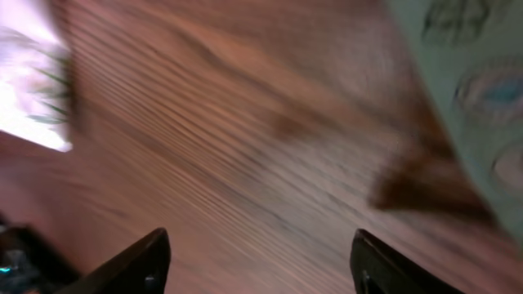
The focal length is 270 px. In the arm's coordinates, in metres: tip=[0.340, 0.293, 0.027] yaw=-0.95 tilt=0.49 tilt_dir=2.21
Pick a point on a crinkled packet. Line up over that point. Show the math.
Crinkled packet: at (35, 101)
Going straight down, the gripper lands at: (294, 193)
Gap right in the image ≈ -0.168 m
Gap up in the image ≈ 0.027 m
Image right, in the arm's axes = (cos(yaw), sin(yaw)) = (cos(-0.95), sin(-0.95)) = (0.582, -0.813)
Image up, in the arm's axes = (-sin(yaw), cos(yaw)) = (0.813, 0.582)
Move = gap right × image right + gap up × image up = -0.168 × (0.582, -0.813) + 0.027 × (0.813, 0.582) = (-0.076, 0.152) m
Target = tip + move = (0.340, 0.293) + (-0.076, 0.152) = (0.264, 0.445) m
Distance to move = √((-0.076)² + 0.152²) = 0.170 m
Lined up already (within 0.02 m)? 0.170 ≥ 0.02, so no
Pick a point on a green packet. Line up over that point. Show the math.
Green packet: at (460, 32)
Going straight down, the gripper lands at: (294, 193)
Gap right in the image ≈ 0.046 m
Gap up in the image ≈ 0.069 m
Image right, in the arm's axes = (cos(yaw), sin(yaw)) = (cos(-0.95), sin(-0.95)) = (0.582, -0.813)
Image up, in the arm's axes = (-sin(yaw), cos(yaw)) = (0.813, 0.582)
Move = gap right × image right + gap up × image up = 0.046 × (0.582, -0.813) + 0.069 × (0.813, 0.582) = (0.083, 0.003) m
Target = tip + move = (0.340, 0.293) + (0.083, 0.003) = (0.423, 0.296) m
Distance to move = √(0.083² + 0.003²) = 0.083 m
Lined up already (within 0.02 m)? 0.083 ≥ 0.02, so no
